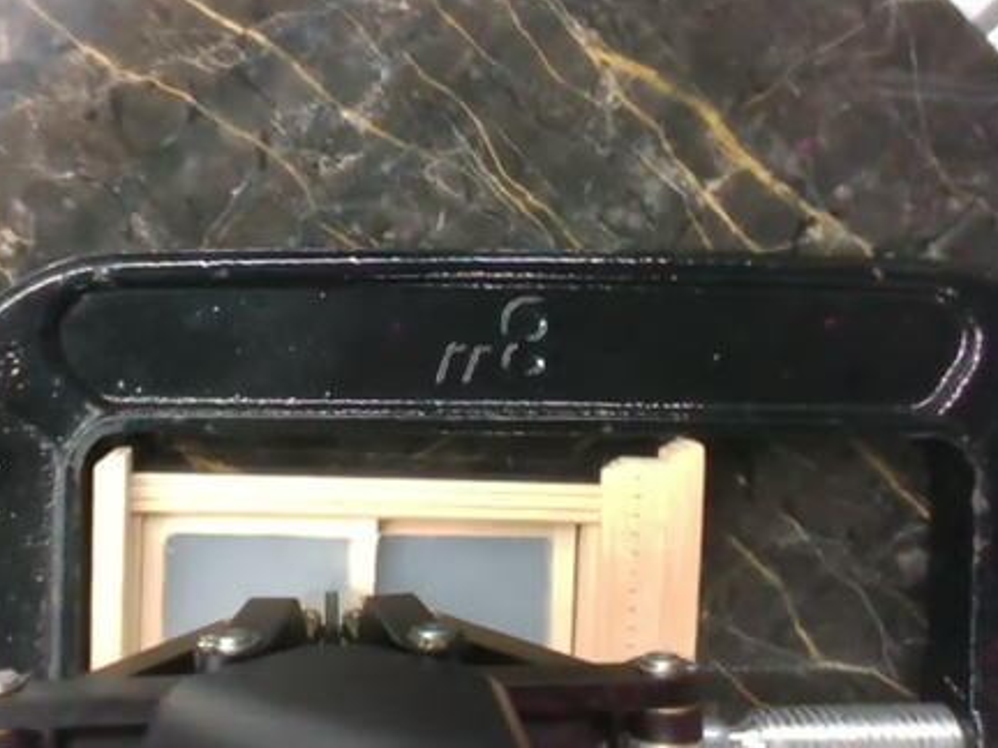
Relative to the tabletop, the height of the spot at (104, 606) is 22 mm.
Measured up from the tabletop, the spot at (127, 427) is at 19 mm.
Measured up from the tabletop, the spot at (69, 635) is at 23 mm.
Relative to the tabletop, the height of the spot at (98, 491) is 21 mm.
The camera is 269 mm above the tabletop.
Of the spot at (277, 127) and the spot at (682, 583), the spot at (682, 583) is higher.
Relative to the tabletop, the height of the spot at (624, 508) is 17 mm.
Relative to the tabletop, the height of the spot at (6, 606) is 17 mm.
